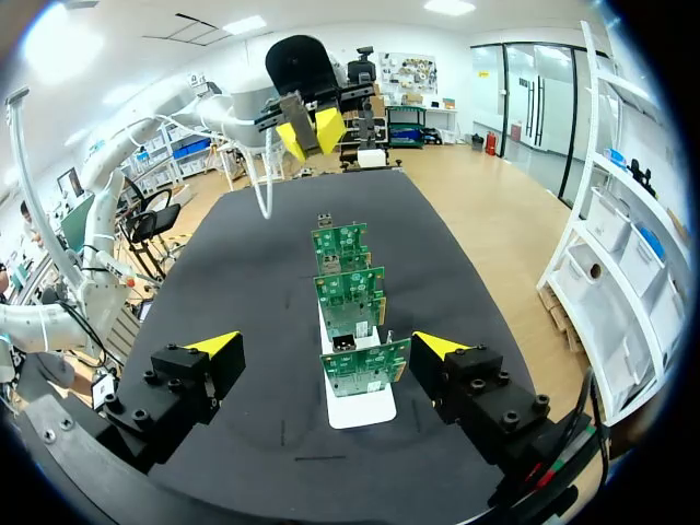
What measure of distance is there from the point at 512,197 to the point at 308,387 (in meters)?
2.81

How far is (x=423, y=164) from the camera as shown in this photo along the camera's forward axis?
9.198 ft

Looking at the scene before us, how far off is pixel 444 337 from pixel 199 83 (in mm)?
4898

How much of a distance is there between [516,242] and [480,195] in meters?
0.81

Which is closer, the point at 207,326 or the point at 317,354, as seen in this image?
the point at 317,354

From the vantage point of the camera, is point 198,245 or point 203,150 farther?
point 203,150

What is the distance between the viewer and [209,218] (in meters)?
0.67

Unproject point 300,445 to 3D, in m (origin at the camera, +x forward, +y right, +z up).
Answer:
(0.199, -0.042, -0.220)

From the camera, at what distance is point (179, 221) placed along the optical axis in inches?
95.22

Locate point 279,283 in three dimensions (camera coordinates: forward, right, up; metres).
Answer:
(0.412, -0.104, -0.051)

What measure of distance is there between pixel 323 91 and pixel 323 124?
8.5 centimetres

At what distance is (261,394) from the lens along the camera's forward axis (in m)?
0.25

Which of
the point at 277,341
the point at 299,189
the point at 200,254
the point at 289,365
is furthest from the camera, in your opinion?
the point at 299,189

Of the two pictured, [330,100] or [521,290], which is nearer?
[330,100]

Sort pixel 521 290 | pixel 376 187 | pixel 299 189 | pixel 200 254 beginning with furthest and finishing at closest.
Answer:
pixel 521 290 > pixel 299 189 > pixel 376 187 > pixel 200 254

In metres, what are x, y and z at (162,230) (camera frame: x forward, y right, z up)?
(1.362, -1.294, 0.192)

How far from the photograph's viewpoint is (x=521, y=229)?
159.2 cm

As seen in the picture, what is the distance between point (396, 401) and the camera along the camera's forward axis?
232mm

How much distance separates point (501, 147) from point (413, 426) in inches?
180.19

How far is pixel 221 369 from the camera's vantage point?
0.257 ft

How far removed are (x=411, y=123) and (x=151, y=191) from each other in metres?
5.35

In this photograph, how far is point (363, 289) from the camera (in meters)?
0.23

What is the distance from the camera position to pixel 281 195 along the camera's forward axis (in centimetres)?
70.4
